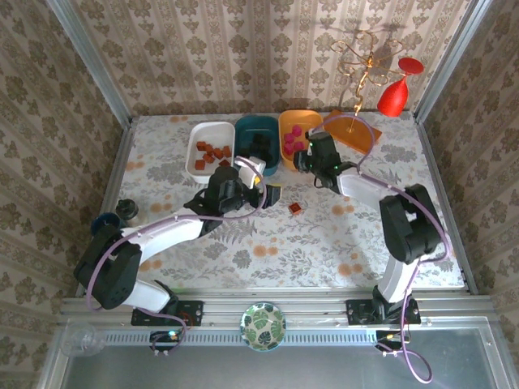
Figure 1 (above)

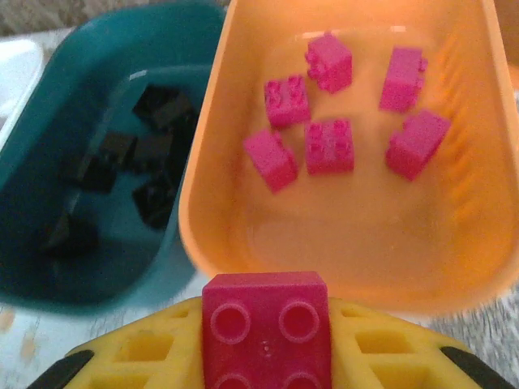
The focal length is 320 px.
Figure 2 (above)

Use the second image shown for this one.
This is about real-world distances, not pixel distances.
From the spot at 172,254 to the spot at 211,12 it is 18.9 cm.
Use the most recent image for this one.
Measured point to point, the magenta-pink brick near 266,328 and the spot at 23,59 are 36.4 cm apart.
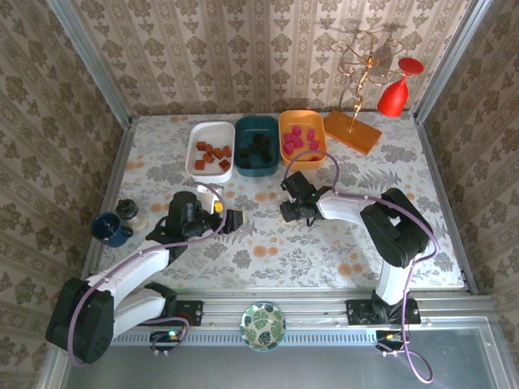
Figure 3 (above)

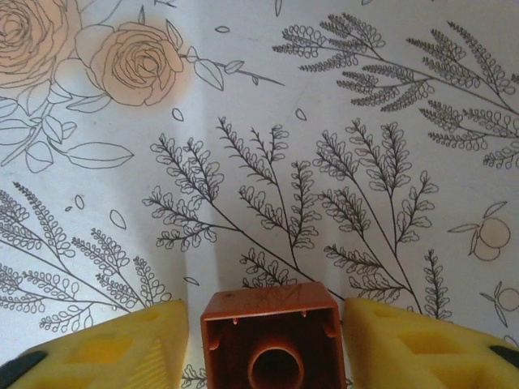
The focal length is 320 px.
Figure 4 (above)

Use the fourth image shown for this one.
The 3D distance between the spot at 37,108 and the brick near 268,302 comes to 9.1 cm.
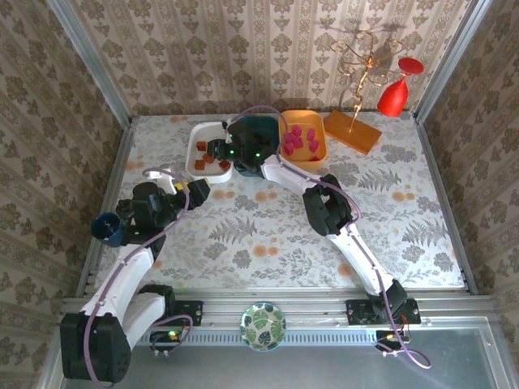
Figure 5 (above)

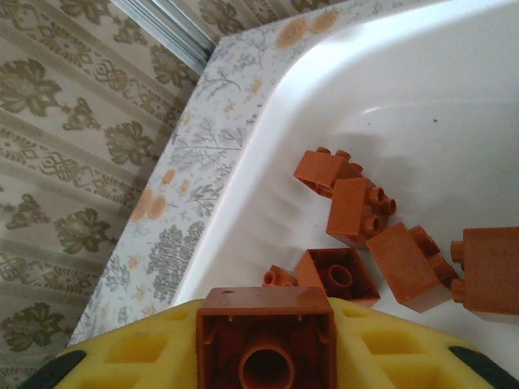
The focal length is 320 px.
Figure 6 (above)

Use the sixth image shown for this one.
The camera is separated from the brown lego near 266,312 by 7.4 cm.
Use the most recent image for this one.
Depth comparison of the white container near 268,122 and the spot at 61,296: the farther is the spot at 61,296.
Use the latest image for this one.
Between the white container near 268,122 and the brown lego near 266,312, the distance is 14.2 cm.
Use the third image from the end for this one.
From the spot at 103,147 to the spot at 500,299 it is 12.9 cm.
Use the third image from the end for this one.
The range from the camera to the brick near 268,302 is 7.9 cm.
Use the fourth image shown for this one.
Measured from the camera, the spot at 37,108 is 9.8 cm away.
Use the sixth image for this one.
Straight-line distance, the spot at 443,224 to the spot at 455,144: 4.6 cm.
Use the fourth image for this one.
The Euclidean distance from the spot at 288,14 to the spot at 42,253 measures 10.6 cm.
